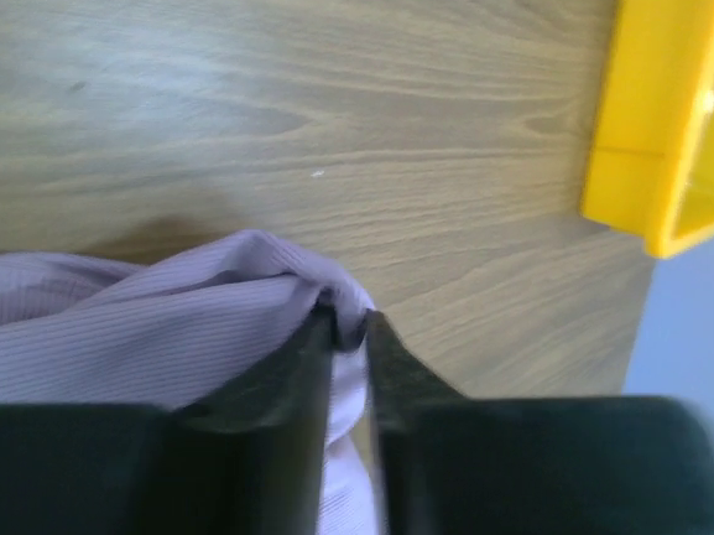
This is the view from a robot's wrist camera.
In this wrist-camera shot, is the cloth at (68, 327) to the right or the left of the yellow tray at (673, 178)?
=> left
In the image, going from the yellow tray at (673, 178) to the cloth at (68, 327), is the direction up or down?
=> down
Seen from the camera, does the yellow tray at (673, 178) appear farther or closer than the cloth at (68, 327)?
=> farther
